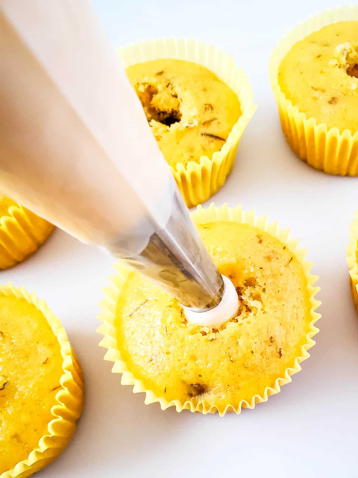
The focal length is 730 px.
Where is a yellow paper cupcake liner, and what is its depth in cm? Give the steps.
Position in the image: (122, 279)
Opposite edges: (112, 371), (305, 251)
Apparent size = √((305 - 112)² + (371 - 251)²) = 227 px
Real size ≈ 7.3 cm
Depth = focal length · real size / apparent size = 730 · 7.3 / 227 = 23.5 cm
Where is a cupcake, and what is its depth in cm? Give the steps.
Position in the image: (228, 346)
Opposite edges: (123, 378), (310, 266)
Apparent size = √((310 - 123)² + (378 - 266)²) = 218 px
Real size ≈ 6.7 cm
Depth = focal length · real size / apparent size = 730 · 6.7 / 218 = 22.4 cm
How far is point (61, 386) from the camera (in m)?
0.227
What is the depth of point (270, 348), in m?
0.217
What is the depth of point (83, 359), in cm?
24.8
